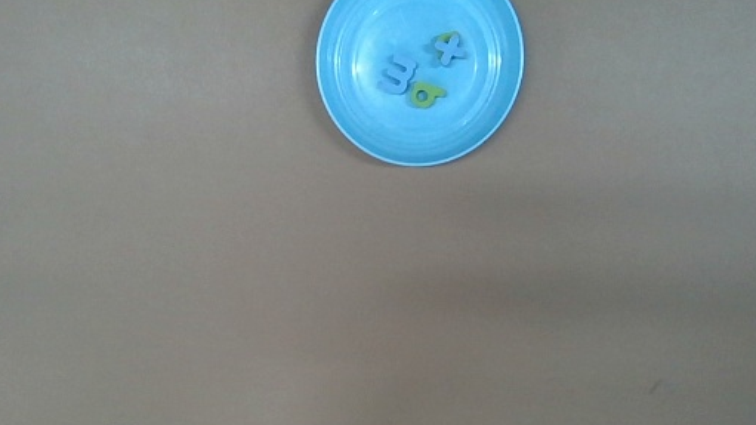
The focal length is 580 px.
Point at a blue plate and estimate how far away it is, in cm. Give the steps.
Location: (414, 102)
Edges: (317, 58), (522, 58)
Apparent size = 522 − 317 = 205 px
Actual size ≈ 19.8 cm
Distance = focal length × actual size ÷ apparent size = 580 × 19.8 ÷ 205 = 56.0 cm
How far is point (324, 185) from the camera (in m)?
0.605
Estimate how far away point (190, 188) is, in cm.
60.9
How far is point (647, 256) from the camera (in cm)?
61.1
